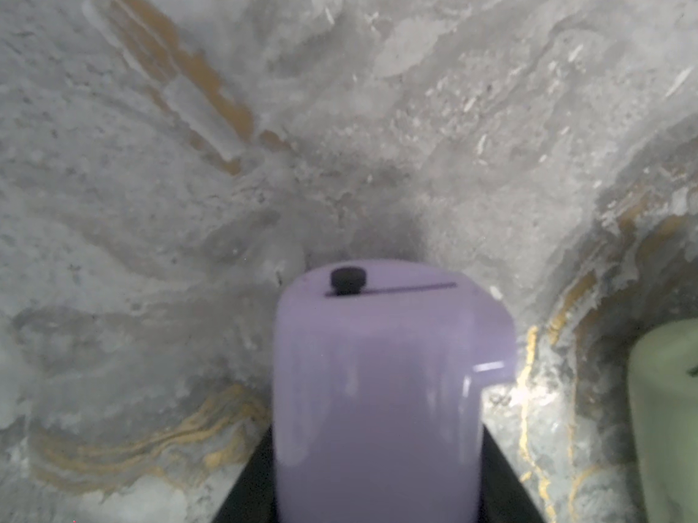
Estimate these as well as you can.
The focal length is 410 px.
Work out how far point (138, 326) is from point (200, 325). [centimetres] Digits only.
1.4
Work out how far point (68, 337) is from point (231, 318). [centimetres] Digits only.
3.6
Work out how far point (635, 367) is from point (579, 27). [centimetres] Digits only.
7.0
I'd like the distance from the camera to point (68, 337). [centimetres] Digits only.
10.0
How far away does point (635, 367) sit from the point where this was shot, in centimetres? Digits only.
8.7
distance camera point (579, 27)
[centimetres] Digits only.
8.0
